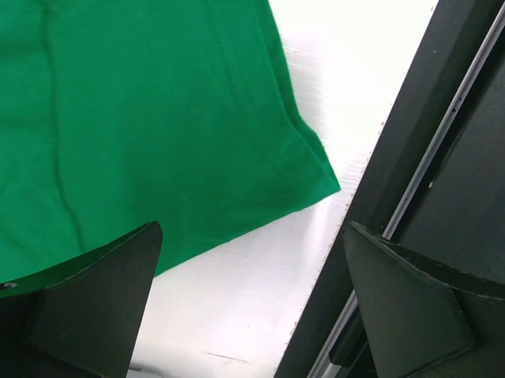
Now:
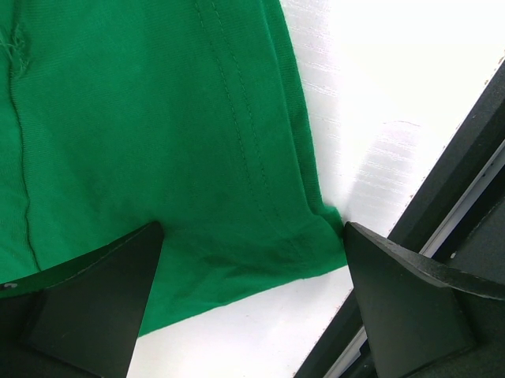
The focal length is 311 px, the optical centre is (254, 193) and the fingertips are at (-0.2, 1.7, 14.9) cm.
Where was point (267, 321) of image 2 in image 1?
[267, 260]
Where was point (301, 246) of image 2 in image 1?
[289, 175]
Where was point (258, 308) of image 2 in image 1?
[258, 245]
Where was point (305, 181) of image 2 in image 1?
[283, 97]
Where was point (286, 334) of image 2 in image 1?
[284, 275]
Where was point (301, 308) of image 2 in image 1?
[297, 245]
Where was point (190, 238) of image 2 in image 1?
[192, 173]
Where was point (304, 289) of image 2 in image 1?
[298, 222]
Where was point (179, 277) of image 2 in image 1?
[185, 213]
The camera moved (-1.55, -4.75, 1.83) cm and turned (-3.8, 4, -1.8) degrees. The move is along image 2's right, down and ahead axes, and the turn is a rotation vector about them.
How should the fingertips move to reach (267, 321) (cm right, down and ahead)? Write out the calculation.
Same point in image 1: (267, 260)
Lens distortion: small
With the camera's turn undone = (267, 260) rotated by (3.8, -4, 1.8) degrees = (243, 239)
Shift in y = 239 − 321 = -82 px
Pixels from centre = 239 − 193 = 46 px
Depth = (focal length × move down − pixels from centre × move ahead) / shift = (311 × (-4.75) − 46 × 1.83) / (-82) = (-1477.25 − 84.18) / (-82) = -1561.43 / (-82) = 19.0 cm
Right of the camera = (x − centre x) × depth / focal length = (267 − 254) × 19.0 / 311 = 0.8 cm
Down from the camera = (y − centre y) × depth / focal length = (321 − 193) × 19.0 / 311 = 7.8 cm
From the fingertips = (right, down, depth) − fingertips = (0.8, 7.8, 19.0) − (-0.2, 1.7, 14.9) = (1.0, 6.1, 4.1) cm
Would closing now pinch that exact spot? no
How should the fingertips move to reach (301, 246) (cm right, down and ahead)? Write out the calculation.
Same point in image 1: (289, 175)
Lens distortion: small
With the camera's turn undone = (289, 175) rotated by (3.8, -4, 1.8) degrees = (268, 155)
Shift in y = 155 − 246 = -91 px
Pixels from centre = 155 − 193 = -38 px
Depth = (focal length × move down − pixels from centre × move ahead) / shift = (311 × (-4.75) − (-38) × 1.83) / (-91) = (-1477.25 − (-69.54)) / (-91) = -1407.71 / (-91) = 15.5 cm
Right of the camera = (x − centre x) × depth / focal length = (301 − 254) × 15.5 / 311 = 2.3 cm
Down from the camera = (y − centre y) × depth / focal length = (246 − 193) × 15.5 / 311 = 2.6 cm
From the fingertips = (right, down, depth) − fingertips = (2.3, 2.6, 15.5) − (-0.2, 1.7, 14.9) = (2.5, 0.9, 0.6) cm
Would closing now pinch that exact spot? maybe
